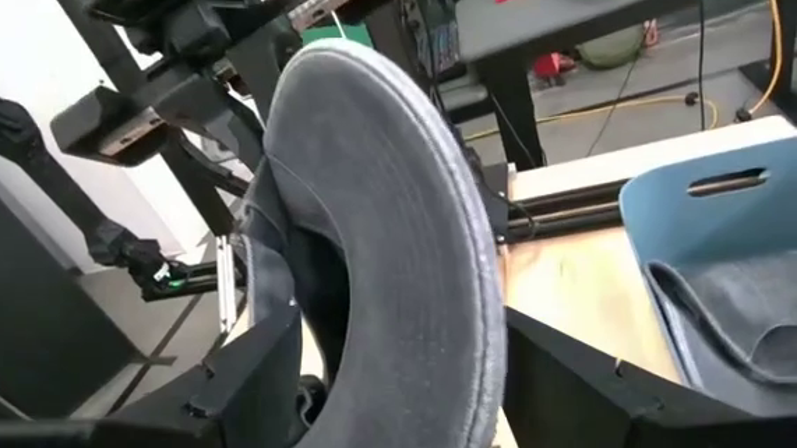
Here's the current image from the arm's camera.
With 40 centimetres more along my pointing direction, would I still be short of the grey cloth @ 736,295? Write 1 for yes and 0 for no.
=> 0
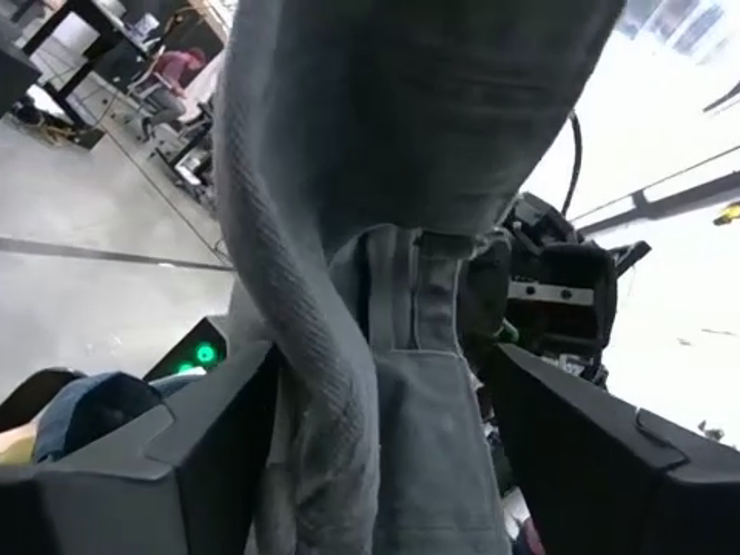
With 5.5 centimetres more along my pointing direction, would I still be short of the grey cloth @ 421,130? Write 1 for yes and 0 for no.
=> 0
